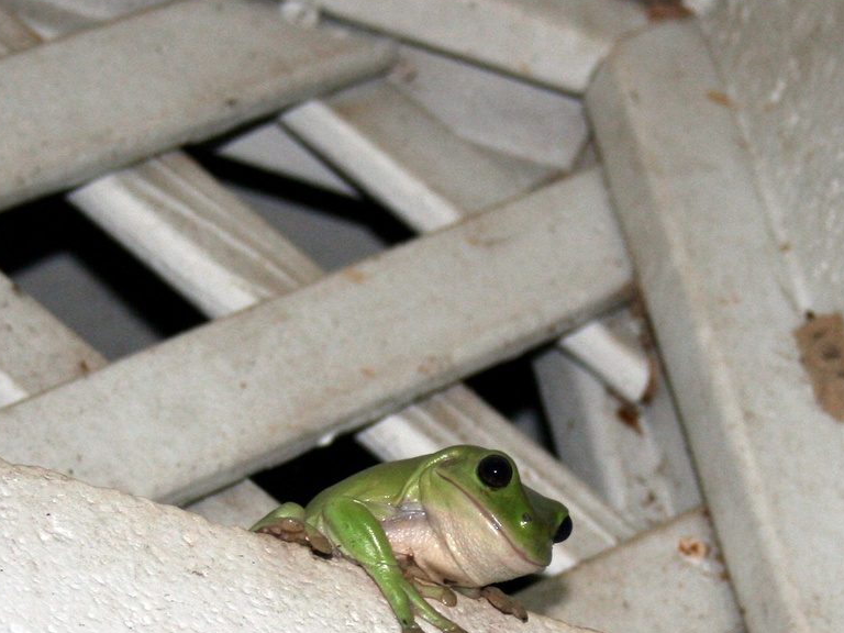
The green tree frog — depth?
A) 61.9 cm B) 99.9 cm
A)
